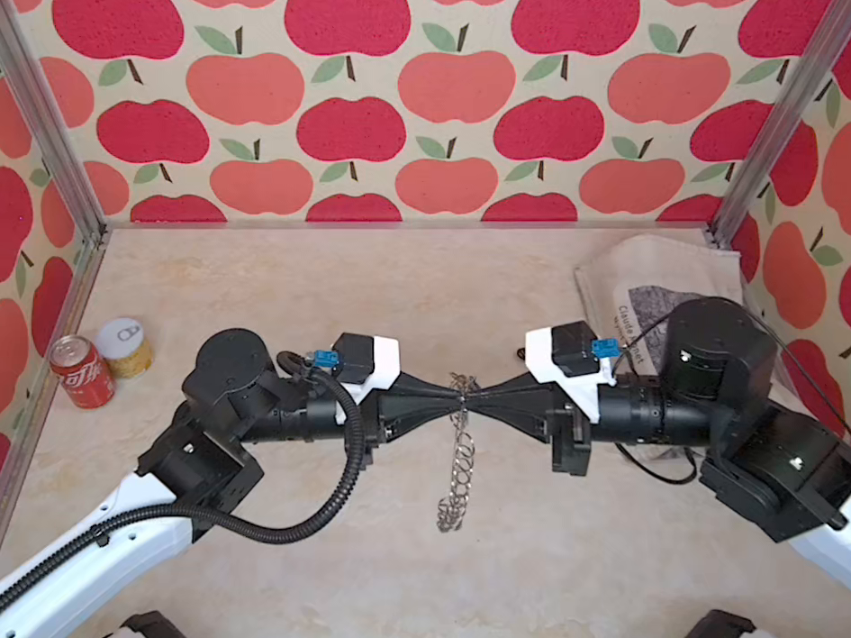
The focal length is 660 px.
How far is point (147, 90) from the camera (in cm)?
107.0
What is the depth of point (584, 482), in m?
0.919
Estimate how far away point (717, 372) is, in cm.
46.6
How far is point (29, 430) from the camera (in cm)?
103.7
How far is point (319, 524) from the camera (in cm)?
40.7
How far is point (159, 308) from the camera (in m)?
1.134
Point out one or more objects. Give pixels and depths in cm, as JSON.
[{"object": "red soda can", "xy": [86, 377], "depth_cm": 93.1}, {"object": "yellow can white lid", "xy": [122, 341], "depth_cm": 101.2}]
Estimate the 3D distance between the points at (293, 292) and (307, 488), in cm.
36.4
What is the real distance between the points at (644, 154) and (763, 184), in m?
0.210
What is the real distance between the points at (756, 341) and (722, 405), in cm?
5.4
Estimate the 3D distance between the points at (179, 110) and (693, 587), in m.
1.022
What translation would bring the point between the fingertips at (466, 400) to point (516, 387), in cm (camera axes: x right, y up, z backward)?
3.7, 1.6, 2.7
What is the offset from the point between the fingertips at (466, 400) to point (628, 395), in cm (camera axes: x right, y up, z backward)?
12.0, 1.4, 5.4
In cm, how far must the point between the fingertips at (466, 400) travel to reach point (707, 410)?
18.8
